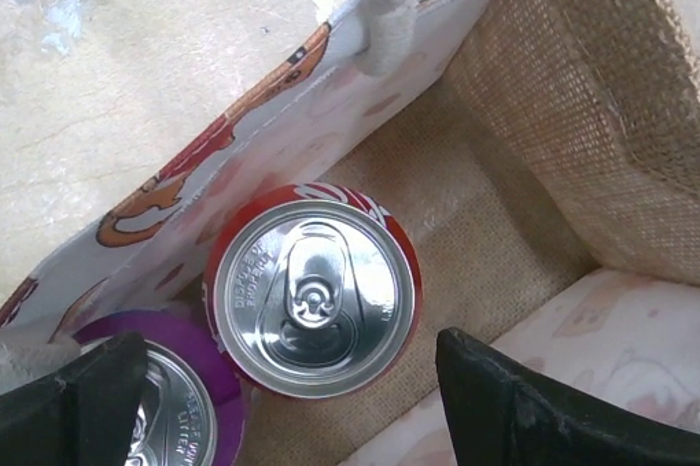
Q1. How wide is the red aluminium drink can at (315, 293), for grasping purposes? (in cm)
A1. 5.9 centimeters

Q2. How far does the purple aluminium drink can at (185, 439) sit from the red aluminium drink can at (315, 293)? (in cm)
A2. 5.5 centimeters

